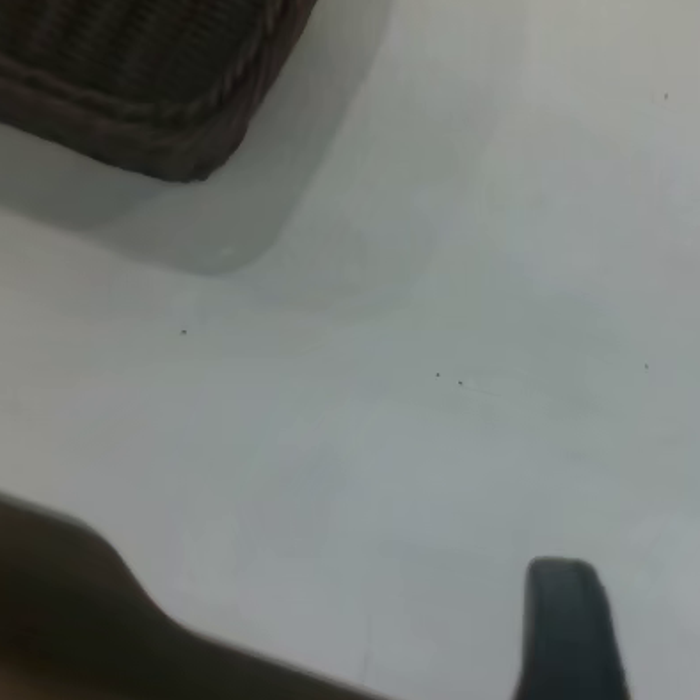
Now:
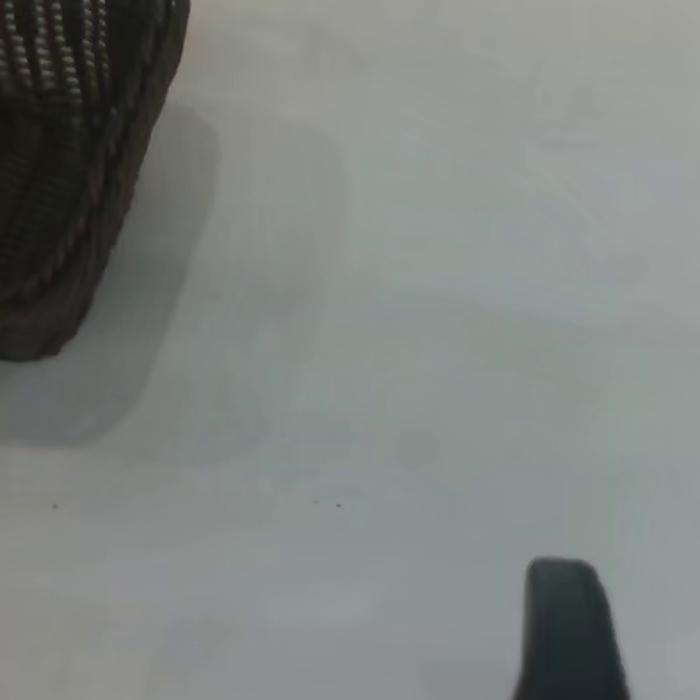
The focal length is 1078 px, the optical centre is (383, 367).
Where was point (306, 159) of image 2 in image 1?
[488, 12]
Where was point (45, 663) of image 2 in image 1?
[155, 482]
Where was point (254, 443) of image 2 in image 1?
[387, 304]
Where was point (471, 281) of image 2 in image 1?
[640, 172]
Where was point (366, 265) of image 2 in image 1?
[532, 137]
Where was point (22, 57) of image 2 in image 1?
out of view
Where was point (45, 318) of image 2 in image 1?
[203, 143]
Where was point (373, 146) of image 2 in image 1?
[562, 8]
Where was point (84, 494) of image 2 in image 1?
[213, 326]
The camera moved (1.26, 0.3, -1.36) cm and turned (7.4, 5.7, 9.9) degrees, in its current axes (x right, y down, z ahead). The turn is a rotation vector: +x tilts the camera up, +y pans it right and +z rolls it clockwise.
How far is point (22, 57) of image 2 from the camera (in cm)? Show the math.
Same point in image 1: out of view, so can't triangulate
Depth by eye ≈ 51.9 cm
